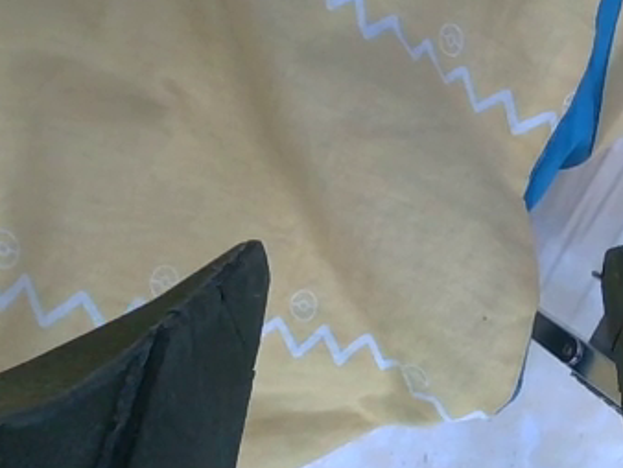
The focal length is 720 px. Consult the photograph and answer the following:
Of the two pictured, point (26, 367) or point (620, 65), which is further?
point (620, 65)

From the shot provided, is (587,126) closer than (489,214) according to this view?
No

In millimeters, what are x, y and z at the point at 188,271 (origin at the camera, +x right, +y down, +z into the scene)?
(-38, 11, 238)

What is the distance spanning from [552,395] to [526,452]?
28 mm

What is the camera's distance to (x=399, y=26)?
8.92 inches

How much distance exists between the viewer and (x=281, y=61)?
203mm

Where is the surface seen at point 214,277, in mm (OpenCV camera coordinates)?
(-16, 7, 128)

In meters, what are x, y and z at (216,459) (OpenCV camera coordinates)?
(-0.015, 0.036, 0.123)

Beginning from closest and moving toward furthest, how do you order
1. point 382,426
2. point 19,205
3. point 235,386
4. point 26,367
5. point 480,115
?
point 26,367 < point 235,386 < point 19,205 < point 480,115 < point 382,426

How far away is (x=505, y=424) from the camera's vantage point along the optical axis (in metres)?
0.312

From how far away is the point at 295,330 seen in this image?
10.20 inches

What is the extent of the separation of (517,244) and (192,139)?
0.108m

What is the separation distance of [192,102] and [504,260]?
0.357 ft

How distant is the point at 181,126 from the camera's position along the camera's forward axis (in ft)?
0.741

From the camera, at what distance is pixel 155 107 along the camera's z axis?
0.727 feet

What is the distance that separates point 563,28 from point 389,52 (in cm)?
6.3

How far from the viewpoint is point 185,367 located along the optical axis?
108 mm

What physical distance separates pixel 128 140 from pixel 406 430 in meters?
0.162

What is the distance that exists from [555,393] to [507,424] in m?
0.026

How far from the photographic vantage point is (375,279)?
0.745 ft

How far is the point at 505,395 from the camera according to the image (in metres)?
0.231

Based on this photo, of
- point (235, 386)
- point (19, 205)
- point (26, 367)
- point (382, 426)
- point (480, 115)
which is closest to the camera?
point (26, 367)
